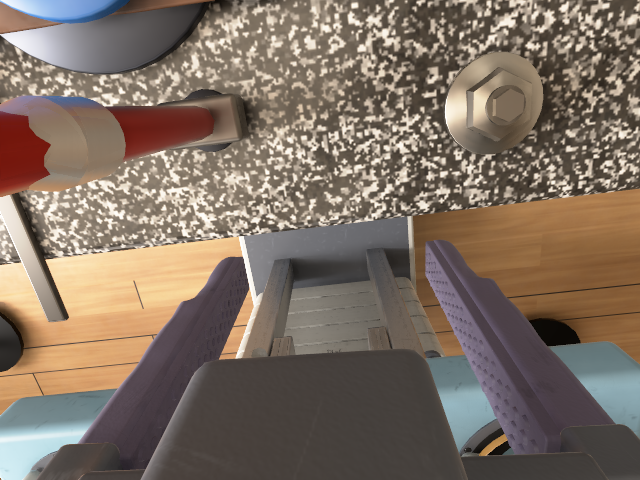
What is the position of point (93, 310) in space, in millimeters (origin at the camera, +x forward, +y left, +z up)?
(1538, 942, -293)

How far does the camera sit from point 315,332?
981 mm

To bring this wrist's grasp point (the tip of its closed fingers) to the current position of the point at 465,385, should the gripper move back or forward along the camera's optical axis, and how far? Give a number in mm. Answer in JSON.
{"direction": "forward", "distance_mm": 117}

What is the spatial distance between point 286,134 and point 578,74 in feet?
0.875

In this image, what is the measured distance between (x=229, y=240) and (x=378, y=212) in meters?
1.123

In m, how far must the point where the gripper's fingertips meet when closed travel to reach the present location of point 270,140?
0.220

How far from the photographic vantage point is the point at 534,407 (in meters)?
0.076

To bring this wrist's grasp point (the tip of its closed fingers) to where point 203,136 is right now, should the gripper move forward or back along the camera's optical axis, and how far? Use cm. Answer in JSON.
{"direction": "forward", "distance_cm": 13.4}

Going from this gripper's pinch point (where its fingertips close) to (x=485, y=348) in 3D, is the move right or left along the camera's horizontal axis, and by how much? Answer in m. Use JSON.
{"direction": "right", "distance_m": 0.037}

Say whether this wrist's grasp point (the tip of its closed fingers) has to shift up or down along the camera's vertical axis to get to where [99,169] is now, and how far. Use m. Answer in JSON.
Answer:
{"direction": "up", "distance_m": 0.041}

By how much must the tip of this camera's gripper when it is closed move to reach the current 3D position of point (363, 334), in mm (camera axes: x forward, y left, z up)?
(777, -105, -230)

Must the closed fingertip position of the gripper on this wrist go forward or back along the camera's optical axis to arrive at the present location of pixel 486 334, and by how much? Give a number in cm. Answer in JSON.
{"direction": "back", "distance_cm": 6.9}

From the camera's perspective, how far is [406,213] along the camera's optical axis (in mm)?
377

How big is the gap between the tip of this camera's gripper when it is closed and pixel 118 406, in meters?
0.101

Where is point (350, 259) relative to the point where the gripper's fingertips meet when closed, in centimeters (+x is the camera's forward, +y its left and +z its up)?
(103.3, -9.2, -5.2)

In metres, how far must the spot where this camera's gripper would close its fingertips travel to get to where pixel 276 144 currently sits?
0.218

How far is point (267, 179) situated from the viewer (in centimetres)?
36.5

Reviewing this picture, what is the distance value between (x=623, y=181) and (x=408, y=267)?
2.819ft

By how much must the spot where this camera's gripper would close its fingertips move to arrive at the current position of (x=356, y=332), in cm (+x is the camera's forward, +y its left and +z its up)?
(78.9, -8.8, -22.8)

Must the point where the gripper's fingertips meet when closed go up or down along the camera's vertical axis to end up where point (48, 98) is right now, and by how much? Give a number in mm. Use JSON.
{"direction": "up", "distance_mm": 64}
